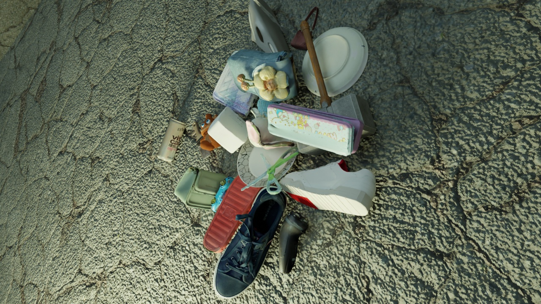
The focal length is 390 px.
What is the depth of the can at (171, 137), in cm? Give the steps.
Opposite edges: (178, 121), (163, 160)
Physical size ≈ 13.9 cm
Apparent size = √((178 − 163)² + (160 − 121)²) = 42 px
Depth = focal length × physical size ÷ apparent size = 390 × 13.9 ÷ 42 = 129.1 cm
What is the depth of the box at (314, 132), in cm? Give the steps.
Opposite edges: (266, 117), (360, 138)
Physical size ≈ 20.3 cm
Apparent size = √((360 − 266)² + (138 − 117)²) = 96 px
Depth = focal length × physical size ÷ apparent size = 390 × 20.3 ÷ 96 = 82.5 cm
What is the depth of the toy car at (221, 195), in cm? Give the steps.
Opposite edges: (230, 176), (212, 210)
Physical size ≈ 10.4 cm
Apparent size = √((230 − 212)² + (210 − 176)²) = 38 px
Depth = focal length × physical size ÷ apparent size = 390 × 10.4 ÷ 38 = 106.7 cm
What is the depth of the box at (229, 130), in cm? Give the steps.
Opposite edges: (215, 117), (244, 143)
Physical size ≈ 10.4 cm
Apparent size = √((244 − 215)² + (143 − 117)²) = 39 px
Depth = focal length × physical size ÷ apparent size = 390 × 10.4 ÷ 39 = 104.0 cm
